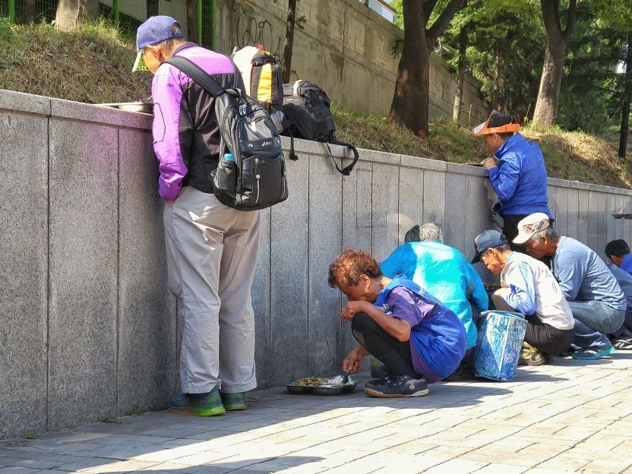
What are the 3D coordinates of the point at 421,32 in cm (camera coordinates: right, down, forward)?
(189, -365, 1745)

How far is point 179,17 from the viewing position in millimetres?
19604

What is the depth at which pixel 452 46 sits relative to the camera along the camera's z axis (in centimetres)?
3385

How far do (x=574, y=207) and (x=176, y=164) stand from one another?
8.72 metres

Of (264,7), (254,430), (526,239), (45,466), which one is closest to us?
(45,466)

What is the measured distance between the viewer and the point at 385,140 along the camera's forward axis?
15.7 m

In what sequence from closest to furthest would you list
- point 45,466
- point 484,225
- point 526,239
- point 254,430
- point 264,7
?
point 45,466
point 254,430
point 526,239
point 484,225
point 264,7

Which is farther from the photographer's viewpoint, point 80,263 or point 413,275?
point 413,275

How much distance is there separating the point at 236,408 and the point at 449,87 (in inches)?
1132

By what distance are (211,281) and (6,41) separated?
5.71 metres

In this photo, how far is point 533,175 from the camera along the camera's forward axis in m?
9.61

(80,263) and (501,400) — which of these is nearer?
(80,263)

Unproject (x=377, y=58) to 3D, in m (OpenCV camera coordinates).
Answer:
(1.73, -5.00, 27.34)

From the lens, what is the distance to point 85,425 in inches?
202

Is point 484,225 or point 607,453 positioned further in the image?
point 484,225

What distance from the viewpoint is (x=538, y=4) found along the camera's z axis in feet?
87.9

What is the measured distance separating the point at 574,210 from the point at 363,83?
564 inches

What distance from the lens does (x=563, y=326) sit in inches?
310

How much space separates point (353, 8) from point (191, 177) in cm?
2136

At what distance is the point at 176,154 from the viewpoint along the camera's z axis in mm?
5263

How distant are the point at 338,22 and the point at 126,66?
14701mm

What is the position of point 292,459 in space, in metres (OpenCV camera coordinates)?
(-0.10, 0.97, 4.24)

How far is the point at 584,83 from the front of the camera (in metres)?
30.4
